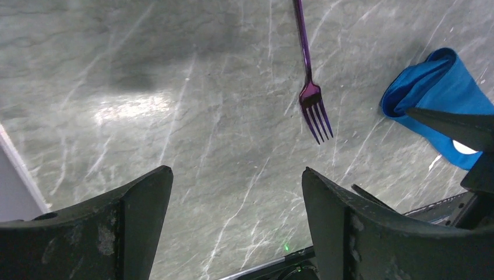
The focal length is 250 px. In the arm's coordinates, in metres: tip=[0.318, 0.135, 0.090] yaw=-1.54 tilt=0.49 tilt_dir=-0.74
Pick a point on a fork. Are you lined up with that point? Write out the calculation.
Fork: pixel (309, 96)
Where the gripper would land: (207, 115)
Offset right in the image: about 0.100 m
Offset up in the image: about 0.006 m
Image right, in the arm's axes = (cos(yaw), sin(yaw)) = (cos(-1.54), sin(-1.54)) = (0.031, -1.000)
Image up, in the arm's axes = (-sin(yaw), cos(yaw)) = (1.000, 0.031)
Move = offset right * image right + offset up * image up = 0.100 * (0.031, -1.000) + 0.006 * (1.000, 0.031) = (0.009, -0.100) m
New position = tip + move = (0.318, 0.135) + (0.009, -0.100) = (0.327, 0.035) m
Distance to move = sqrt(0.009^2 + (-0.100)^2) = 0.100 m
Lined up (within 0.02 m)? 0.100 >= 0.02, so no
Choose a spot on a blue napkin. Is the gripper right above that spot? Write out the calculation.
Blue napkin: pixel (434, 86)
Where the gripper would land: (207, 115)
Offset right in the image: about 0.235 m
Offset up in the image: about 0.010 m
Image right, in the arm's axes = (cos(yaw), sin(yaw)) = (cos(-1.54), sin(-1.54)) = (0.031, -1.000)
Image up, in the arm's axes = (-sin(yaw), cos(yaw)) = (1.000, 0.031)
Move = offset right * image right + offset up * image up = 0.235 * (0.031, -1.000) + 0.010 * (1.000, 0.031) = (0.017, -0.235) m
New position = tip + move = (0.318, 0.135) + (0.017, -0.235) = (0.335, -0.100) m
Distance to move = sqrt(0.017^2 + (-0.235)^2) = 0.236 m
Lined up (within 0.02 m)? 0.236 >= 0.02, so no
